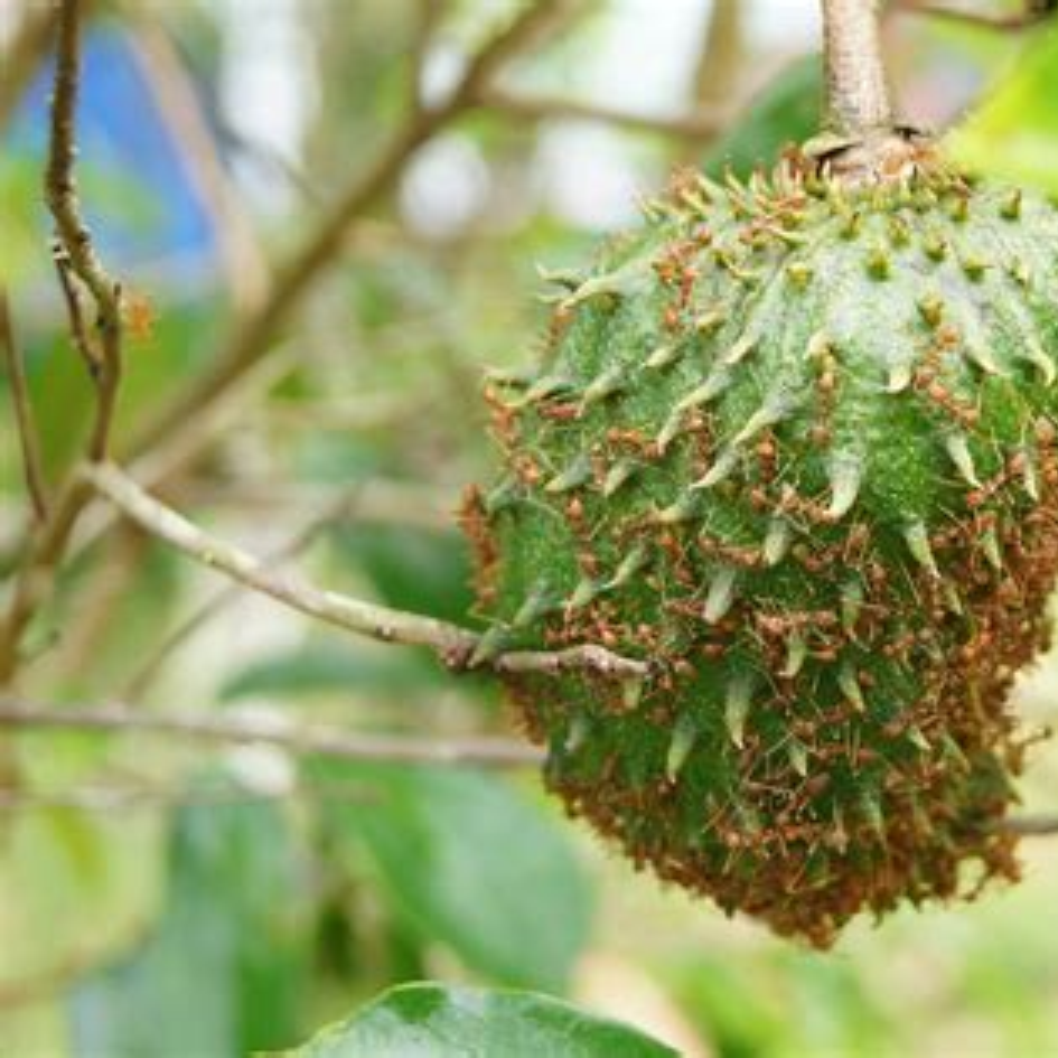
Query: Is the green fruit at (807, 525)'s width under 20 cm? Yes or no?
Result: Yes
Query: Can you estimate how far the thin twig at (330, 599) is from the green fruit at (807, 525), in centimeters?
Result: 10.4 cm
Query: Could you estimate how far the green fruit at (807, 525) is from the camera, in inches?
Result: 25.9 in
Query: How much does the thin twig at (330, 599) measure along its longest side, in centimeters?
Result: 11.8 cm
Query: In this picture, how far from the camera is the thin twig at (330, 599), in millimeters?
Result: 698 mm
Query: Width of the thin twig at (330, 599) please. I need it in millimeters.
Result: 6 mm
